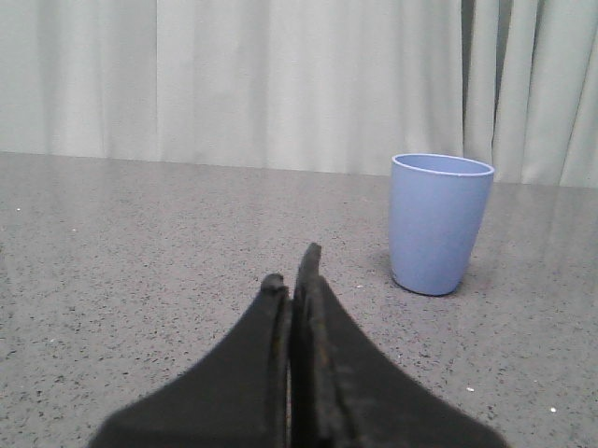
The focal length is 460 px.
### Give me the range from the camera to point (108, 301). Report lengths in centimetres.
33.6 cm

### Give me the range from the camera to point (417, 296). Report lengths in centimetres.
37.5 cm

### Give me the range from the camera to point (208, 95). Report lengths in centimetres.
74.6 cm

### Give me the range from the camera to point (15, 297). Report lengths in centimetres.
33.3 cm

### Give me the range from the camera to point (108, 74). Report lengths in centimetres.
73.0 cm

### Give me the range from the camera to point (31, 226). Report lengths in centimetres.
46.6 cm

